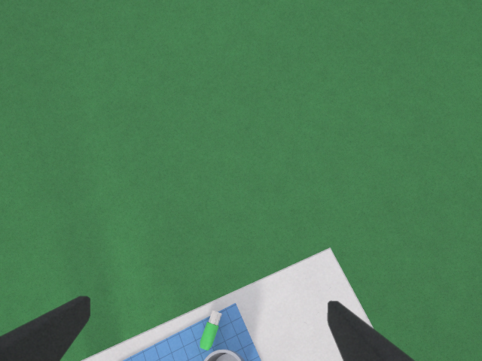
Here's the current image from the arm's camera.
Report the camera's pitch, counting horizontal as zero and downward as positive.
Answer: 65 deg.
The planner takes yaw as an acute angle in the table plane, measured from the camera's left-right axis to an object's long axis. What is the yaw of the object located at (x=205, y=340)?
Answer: 70 deg.
